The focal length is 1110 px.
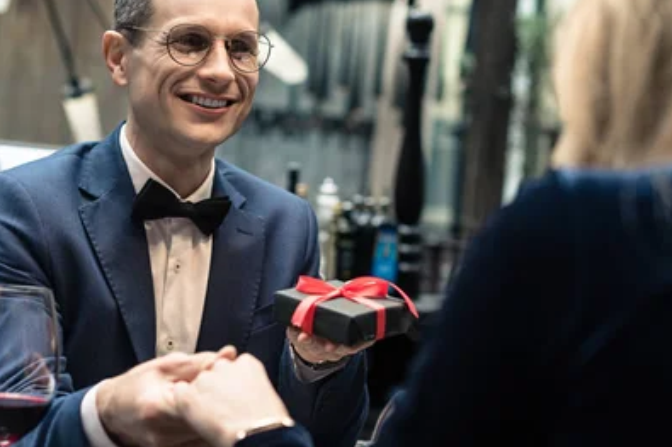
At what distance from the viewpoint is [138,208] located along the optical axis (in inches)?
67.9

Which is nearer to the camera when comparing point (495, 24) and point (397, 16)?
point (495, 24)

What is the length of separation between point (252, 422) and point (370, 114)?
8780mm

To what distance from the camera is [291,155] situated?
9.20m

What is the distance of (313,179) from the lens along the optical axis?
934 centimetres

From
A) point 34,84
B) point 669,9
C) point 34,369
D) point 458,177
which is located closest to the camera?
point 669,9

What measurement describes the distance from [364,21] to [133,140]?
25.6 feet

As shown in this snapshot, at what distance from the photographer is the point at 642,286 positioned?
28.1 inches

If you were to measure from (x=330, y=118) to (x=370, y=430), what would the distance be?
5789 mm

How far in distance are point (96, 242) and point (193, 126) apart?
26cm

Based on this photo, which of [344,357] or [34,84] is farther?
[34,84]

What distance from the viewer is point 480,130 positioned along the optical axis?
20.8 ft

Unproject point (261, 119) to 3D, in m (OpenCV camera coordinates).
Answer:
(-0.61, -0.84, 8.98)

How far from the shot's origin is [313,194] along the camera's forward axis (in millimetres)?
9295

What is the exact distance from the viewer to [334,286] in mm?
1310

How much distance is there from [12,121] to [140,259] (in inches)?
254

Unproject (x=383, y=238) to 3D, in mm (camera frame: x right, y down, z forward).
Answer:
(165, 53, 3840)

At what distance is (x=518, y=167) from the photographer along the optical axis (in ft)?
27.2

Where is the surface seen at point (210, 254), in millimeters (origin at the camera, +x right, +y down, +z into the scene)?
(-205, 50, 1822)

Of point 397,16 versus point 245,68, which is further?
point 397,16

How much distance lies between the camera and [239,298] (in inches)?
70.1

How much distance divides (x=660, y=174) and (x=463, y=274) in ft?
0.49

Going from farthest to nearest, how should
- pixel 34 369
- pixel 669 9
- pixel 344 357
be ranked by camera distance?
pixel 344 357 → pixel 34 369 → pixel 669 9
